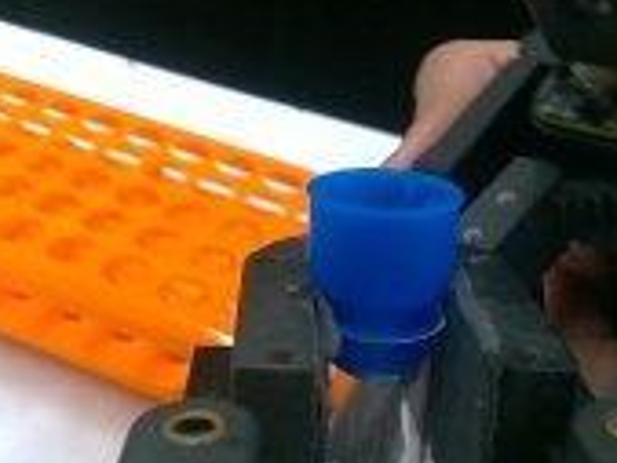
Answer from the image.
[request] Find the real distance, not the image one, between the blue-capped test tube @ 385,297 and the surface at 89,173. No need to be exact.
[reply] 10 inches
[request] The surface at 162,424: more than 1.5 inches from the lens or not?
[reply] Yes
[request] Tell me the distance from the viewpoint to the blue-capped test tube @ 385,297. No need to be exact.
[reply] 4 inches
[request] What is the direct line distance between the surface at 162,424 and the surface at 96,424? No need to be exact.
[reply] 9 inches
